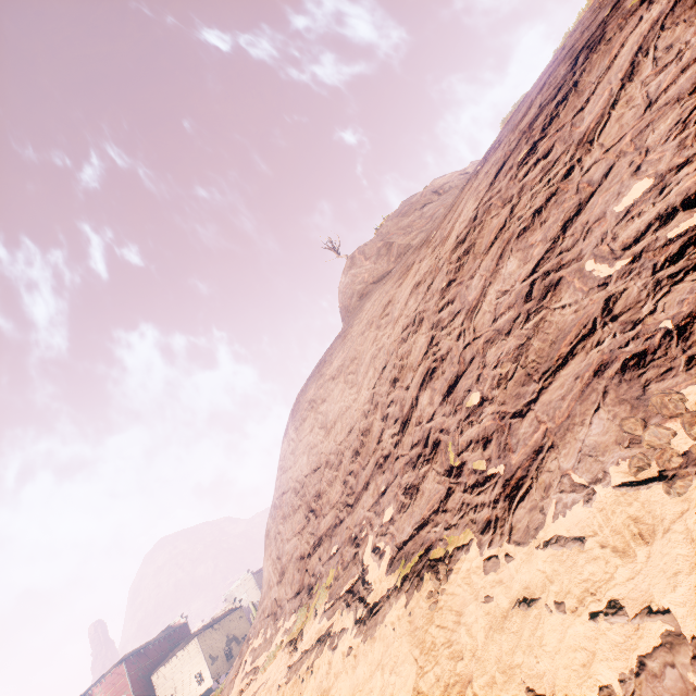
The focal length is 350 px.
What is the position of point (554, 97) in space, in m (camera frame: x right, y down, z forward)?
(3.96, -4.81, 6.68)

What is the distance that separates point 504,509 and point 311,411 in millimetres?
14713

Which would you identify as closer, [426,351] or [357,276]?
[426,351]

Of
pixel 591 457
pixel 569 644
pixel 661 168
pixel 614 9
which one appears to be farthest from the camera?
pixel 614 9

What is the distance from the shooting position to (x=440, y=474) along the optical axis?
5.23 m

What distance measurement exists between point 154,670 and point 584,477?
74751 millimetres

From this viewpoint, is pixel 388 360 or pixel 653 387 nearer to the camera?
pixel 653 387

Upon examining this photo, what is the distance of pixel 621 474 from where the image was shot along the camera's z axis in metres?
2.20

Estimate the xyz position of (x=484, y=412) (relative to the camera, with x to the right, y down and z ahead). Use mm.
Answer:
(1832, 869, 4672)

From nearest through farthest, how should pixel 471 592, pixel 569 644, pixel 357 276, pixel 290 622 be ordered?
pixel 569 644 < pixel 471 592 < pixel 290 622 < pixel 357 276

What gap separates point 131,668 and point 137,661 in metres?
1.19

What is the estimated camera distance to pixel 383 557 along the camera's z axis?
5.71 m

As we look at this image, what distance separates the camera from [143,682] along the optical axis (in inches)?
2028

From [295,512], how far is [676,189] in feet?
47.8

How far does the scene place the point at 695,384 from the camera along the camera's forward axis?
207cm

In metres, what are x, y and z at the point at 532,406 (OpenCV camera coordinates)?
(1.95, 0.62, 3.69)

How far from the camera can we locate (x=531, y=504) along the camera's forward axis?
297cm

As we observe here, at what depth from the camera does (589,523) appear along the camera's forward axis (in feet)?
7.27

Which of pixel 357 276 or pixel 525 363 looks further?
pixel 357 276

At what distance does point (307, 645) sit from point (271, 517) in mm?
10759

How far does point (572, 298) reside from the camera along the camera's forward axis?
12.6 feet

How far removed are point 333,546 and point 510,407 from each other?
25.0ft

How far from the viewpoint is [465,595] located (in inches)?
123
